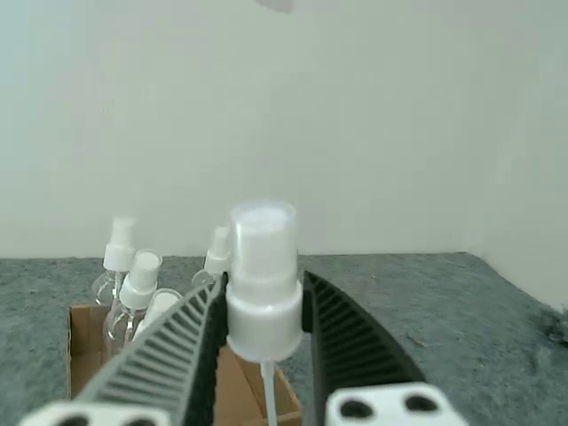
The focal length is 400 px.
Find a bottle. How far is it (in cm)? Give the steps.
Position in the image: (119, 252)
Opposite edges: (102, 304), (130, 216)
Size in pixels = √((130 − 102)² + (304 − 216)²) = 92 px
True size ≈ 7.2 cm
Distance = focal length × true size ÷ size in pixels = 400 × 7.2 ÷ 92 = 31.3 cm
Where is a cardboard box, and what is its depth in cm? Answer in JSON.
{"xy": [240, 403], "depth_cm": 36.0}
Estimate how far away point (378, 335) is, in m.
0.096
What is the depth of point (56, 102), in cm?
43.3
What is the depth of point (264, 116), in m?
0.537
